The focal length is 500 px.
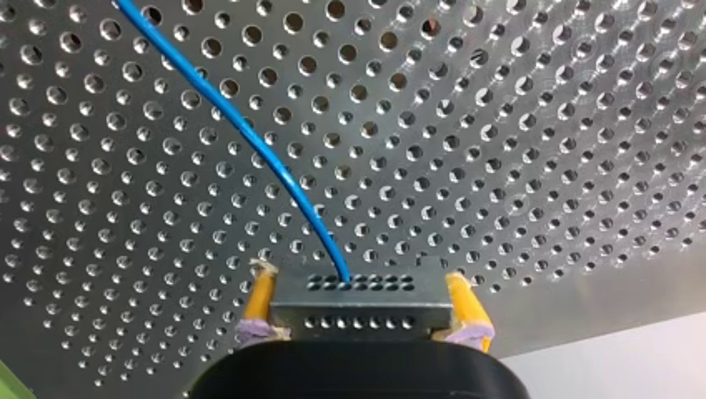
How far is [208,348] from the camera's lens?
341 mm

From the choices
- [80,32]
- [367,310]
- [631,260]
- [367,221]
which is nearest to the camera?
[367,310]

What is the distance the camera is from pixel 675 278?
0.327m

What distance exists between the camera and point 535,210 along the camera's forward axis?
29.9cm

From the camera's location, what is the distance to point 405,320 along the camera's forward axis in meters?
0.125

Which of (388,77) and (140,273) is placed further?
(140,273)

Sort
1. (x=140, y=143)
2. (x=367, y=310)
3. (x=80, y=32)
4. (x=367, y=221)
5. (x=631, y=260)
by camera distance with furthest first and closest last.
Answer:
(x=631, y=260) → (x=367, y=221) → (x=140, y=143) → (x=80, y=32) → (x=367, y=310)

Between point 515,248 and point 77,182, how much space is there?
25.2cm

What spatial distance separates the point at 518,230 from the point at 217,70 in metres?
0.194

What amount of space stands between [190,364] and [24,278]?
0.385 feet

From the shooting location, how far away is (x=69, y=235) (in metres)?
0.287

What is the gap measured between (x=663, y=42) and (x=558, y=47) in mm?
52

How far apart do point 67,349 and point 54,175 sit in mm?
135

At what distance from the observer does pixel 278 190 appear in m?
0.279

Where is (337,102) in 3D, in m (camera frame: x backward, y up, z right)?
(-0.251, 0.056, -0.009)

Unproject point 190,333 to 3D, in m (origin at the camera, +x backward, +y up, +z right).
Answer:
(-0.333, -0.079, -0.109)

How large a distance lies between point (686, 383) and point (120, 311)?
42.0cm

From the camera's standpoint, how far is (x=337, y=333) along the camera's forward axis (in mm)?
126

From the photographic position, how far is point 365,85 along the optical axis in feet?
0.812

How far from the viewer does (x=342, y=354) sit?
0.096 m

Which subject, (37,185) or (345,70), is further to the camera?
(37,185)

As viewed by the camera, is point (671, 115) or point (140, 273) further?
point (140, 273)

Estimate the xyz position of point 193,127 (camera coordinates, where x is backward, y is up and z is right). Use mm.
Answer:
(-255, 44, -82)
